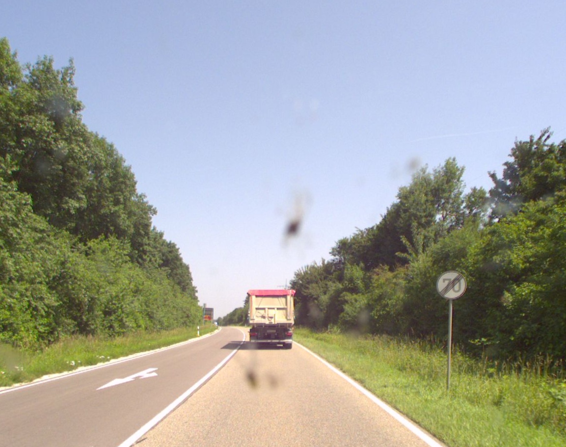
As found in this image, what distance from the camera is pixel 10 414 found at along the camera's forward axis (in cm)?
718

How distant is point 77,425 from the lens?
6.54m

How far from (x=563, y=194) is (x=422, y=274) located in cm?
1285

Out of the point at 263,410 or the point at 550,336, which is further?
the point at 550,336

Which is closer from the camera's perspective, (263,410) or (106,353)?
(263,410)

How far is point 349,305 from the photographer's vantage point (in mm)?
42848

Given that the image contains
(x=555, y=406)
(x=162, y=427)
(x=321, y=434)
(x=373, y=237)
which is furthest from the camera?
(x=373, y=237)

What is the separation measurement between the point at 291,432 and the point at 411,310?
1932cm

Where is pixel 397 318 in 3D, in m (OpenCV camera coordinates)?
(6.66, 5.45, 27.45)

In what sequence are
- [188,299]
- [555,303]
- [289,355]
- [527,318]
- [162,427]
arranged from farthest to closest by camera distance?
[188,299] > [289,355] > [527,318] > [555,303] > [162,427]

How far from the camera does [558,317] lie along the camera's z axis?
37.5ft

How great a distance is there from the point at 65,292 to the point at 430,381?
22.0m

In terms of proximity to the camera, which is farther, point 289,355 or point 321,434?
point 289,355

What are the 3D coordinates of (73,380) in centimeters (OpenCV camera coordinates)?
(-551, 402, 1179)

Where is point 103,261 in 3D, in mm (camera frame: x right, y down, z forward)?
(-14910, 3150, 39136)

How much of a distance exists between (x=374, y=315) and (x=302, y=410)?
21.6 m

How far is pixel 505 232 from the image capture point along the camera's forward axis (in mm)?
15529

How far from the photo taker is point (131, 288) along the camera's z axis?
35.9 metres

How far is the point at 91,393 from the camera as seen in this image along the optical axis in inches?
378

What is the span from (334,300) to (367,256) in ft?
25.5

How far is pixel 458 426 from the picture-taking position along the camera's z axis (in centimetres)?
607

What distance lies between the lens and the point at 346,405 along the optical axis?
8316mm

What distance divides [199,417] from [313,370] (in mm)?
7914
